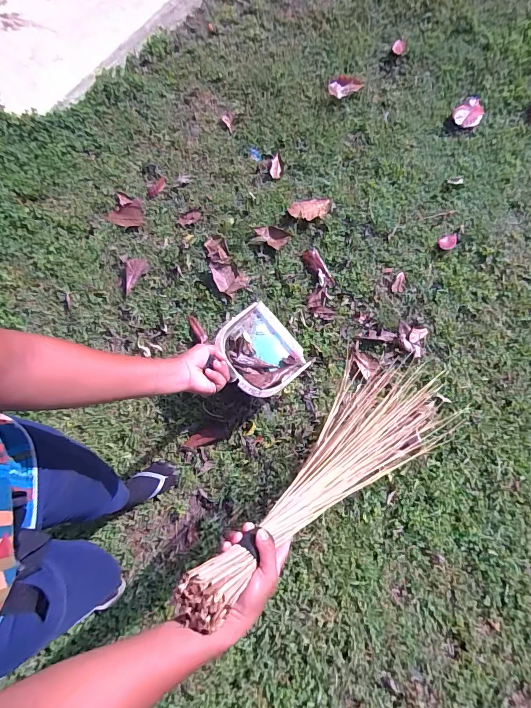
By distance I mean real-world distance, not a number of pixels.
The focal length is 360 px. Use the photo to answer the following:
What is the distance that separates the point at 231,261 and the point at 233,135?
2.332 feet

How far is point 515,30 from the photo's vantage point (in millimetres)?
1785

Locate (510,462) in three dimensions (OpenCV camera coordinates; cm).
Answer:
(82.1, 36.3, 119.7)

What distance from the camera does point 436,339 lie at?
1.36 metres

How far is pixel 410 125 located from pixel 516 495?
1.63m

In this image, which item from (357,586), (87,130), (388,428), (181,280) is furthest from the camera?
(87,130)

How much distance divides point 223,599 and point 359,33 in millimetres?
2447

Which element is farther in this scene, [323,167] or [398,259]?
[323,167]

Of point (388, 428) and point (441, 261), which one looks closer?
point (388, 428)

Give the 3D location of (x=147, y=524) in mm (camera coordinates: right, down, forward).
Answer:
(-366, 530, 1109)

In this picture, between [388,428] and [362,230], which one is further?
[362,230]

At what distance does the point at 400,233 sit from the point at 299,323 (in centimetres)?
57.8

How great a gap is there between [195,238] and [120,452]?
853 mm

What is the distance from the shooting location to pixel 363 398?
1244 mm

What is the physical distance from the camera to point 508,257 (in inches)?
58.00

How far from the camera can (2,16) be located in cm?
169.5

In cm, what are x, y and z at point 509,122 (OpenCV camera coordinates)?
(114.9, -109.2, 167.8)

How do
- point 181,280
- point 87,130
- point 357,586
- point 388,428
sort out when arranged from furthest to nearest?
point 87,130 > point 181,280 > point 388,428 > point 357,586

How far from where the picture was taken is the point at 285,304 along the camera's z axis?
1362 millimetres

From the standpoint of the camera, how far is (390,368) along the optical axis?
4.282ft

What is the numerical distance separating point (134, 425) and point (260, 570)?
88.0 cm

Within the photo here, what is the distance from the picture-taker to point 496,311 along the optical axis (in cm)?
140.9

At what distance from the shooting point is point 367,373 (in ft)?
4.23
